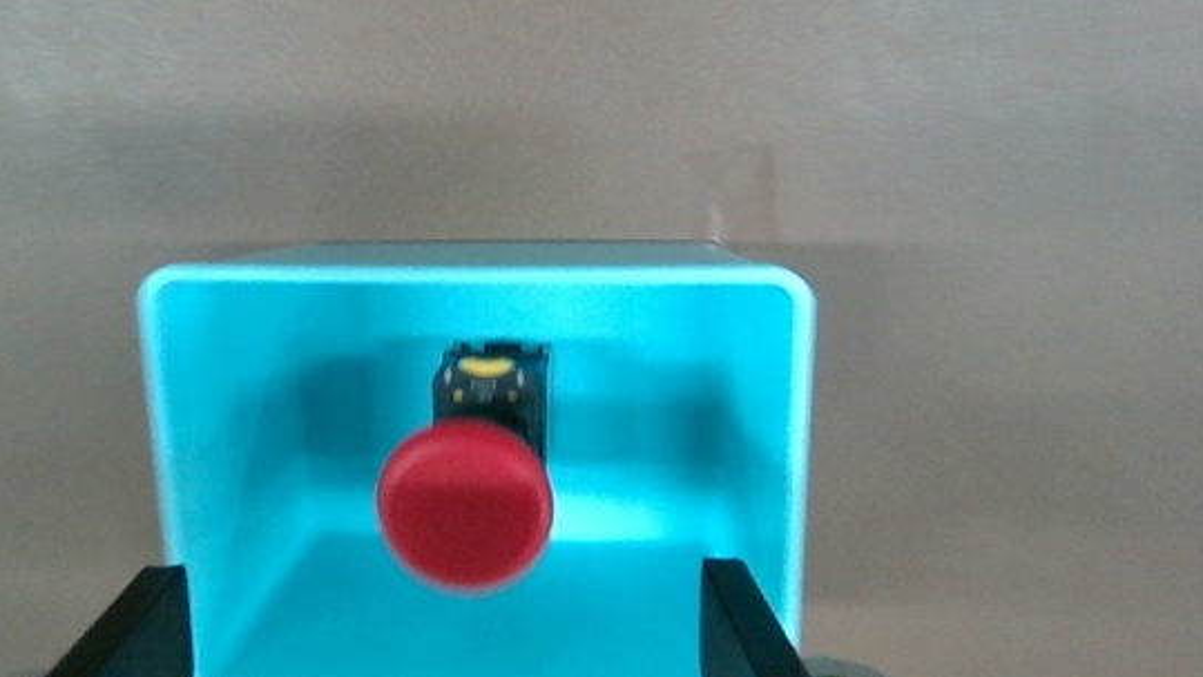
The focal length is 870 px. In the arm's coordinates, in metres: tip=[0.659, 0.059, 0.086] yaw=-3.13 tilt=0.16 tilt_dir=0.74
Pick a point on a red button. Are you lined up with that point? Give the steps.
Red button: at (465, 503)
Spot straight below the gripper: (466, 533)
Offset right in the image ≈ 0.000 m
Offset up in the image ≈ 0.007 m
Image right, in the arm's axes = (cos(yaw), sin(yaw)) = (cos(-3.13), sin(-3.13)) = (-1.000, -0.012)
Image up, in the arm's axes = (-sin(yaw), cos(yaw)) = (0.012, -1.000)
Move = offset right × image right + offset up × image up = 0.000 × (-1.000, -0.012) + 0.007 × (0.012, -1.000) = (0.000, -0.007) m
Target = tip + move = (0.659, 0.059) + (0.000, -0.007) = (0.659, 0.052) m
Length of the move = √(0.000² + (-0.007)²) = 0.007 m
Lined up (within 0.02 m)? 0.007 < 0.02, so yes
